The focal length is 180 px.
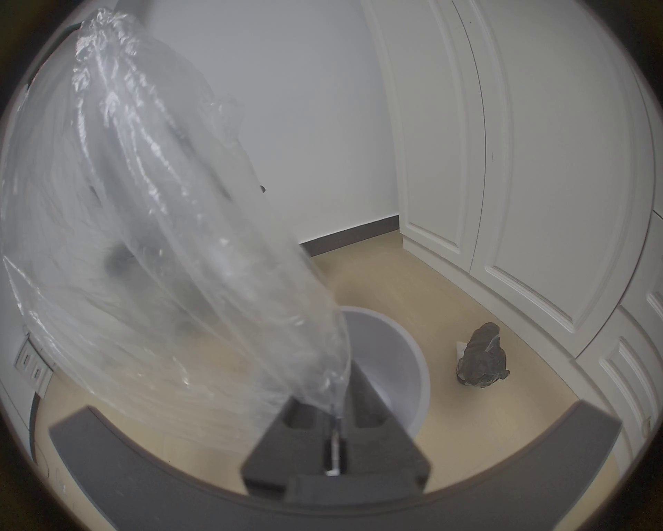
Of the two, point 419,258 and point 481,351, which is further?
point 419,258

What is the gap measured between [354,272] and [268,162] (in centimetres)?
61.7

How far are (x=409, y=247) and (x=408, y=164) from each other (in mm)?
376

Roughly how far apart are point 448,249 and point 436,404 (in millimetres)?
473

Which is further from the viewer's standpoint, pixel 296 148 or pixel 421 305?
pixel 296 148

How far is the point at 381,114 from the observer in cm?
69.8

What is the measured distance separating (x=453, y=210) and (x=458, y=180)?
0.305 ft

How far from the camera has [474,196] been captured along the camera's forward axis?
1.243ft

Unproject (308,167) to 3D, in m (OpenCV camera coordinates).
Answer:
(-0.107, -0.451, 0.749)

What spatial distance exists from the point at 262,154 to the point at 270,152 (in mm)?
37

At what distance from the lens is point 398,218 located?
996mm

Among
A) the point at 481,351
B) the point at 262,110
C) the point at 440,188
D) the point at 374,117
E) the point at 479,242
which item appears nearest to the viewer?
the point at 481,351

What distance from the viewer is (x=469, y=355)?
270 mm

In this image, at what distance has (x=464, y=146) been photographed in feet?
1.127

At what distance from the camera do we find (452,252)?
52.9 centimetres

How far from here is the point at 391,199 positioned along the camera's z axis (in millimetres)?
942

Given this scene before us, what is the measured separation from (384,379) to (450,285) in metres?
0.457

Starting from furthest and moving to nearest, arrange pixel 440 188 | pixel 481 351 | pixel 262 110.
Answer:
1. pixel 262 110
2. pixel 440 188
3. pixel 481 351

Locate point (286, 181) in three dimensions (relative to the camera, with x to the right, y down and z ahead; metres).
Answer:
(-0.205, -0.385, 0.752)

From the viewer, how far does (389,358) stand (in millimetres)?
264

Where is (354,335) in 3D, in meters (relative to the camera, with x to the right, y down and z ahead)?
(0.040, 0.117, 0.292)

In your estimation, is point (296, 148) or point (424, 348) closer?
point (424, 348)

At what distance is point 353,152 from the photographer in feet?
2.516
